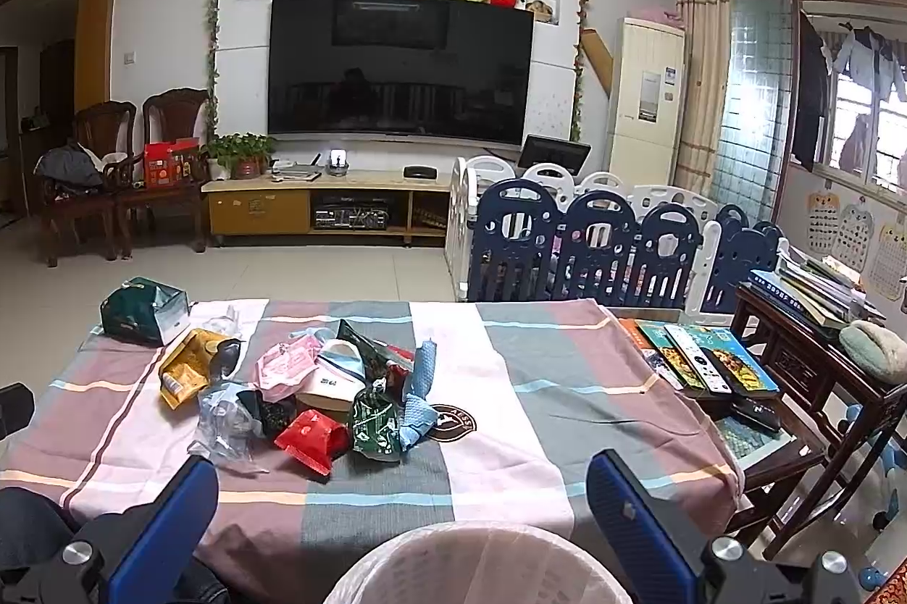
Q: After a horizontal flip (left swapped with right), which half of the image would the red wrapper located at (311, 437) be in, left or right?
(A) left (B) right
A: B
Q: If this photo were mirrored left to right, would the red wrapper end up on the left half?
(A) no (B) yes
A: A
